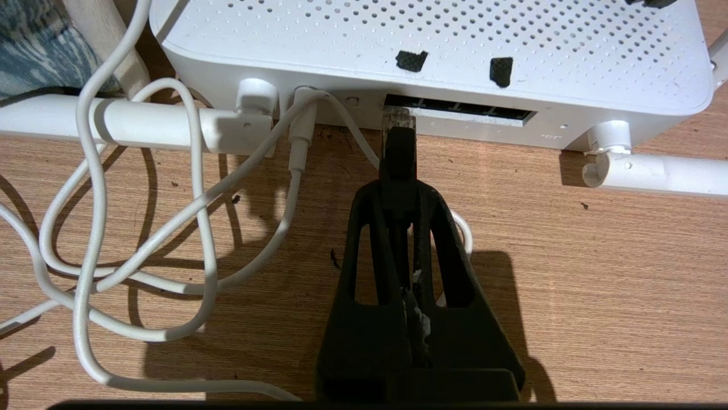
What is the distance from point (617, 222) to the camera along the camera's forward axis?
0.148 m

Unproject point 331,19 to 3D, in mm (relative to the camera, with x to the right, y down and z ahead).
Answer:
(-11, -61, 119)

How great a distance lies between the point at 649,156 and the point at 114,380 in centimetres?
17.9

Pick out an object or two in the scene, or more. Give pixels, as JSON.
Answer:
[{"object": "clear connector", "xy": [397, 118]}, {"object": "ethernet cable", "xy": [398, 148]}]

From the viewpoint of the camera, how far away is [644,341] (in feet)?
0.445

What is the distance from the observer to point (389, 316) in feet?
0.261

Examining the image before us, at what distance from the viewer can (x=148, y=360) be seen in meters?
0.116

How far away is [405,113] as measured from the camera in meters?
0.113

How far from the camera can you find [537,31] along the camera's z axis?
12.5 centimetres

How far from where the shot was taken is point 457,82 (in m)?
0.118

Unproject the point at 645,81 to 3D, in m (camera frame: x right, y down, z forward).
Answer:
(0.096, -0.043, 0.125)

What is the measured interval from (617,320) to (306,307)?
0.380 ft

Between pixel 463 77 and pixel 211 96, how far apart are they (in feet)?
0.285

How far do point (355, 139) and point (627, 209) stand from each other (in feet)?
0.378

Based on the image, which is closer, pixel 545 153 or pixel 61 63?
pixel 61 63

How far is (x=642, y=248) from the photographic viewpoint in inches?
5.74

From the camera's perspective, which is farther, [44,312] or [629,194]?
[629,194]
